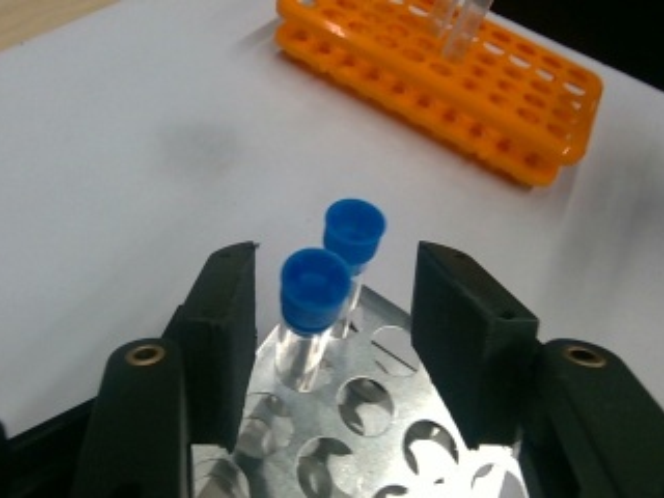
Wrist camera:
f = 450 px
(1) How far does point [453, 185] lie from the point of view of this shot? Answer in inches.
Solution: 13.0 in
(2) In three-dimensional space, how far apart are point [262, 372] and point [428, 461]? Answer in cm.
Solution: 5.7 cm
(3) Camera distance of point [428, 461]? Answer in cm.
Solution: 14.0 cm
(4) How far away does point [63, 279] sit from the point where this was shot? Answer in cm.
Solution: 21.4 cm
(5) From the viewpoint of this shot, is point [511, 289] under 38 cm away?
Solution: yes
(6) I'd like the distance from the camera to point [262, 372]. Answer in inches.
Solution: 5.6 in
